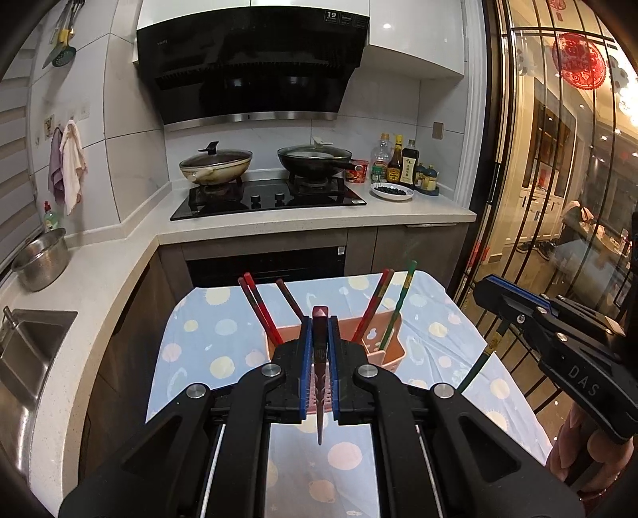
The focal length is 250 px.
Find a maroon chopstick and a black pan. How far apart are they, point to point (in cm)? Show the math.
Maroon chopstick: pixel (280, 283), depth: about 28.0 cm
Black pan: pixel (315, 162), depth: about 91.5 cm
Gap across the image: about 40.6 cm
Depth gap = 91.5 - 28.0 = 63.5 cm
Straight-line distance = sqrt(gap across the image^2 + depth gap^2) = sqrt(40.6^2 + 63.5^2) = 75.4 cm
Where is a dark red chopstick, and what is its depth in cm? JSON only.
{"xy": [247, 275], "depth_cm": 26.8}
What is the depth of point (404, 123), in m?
1.264
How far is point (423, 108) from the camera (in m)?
1.176
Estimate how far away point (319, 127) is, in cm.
118.8
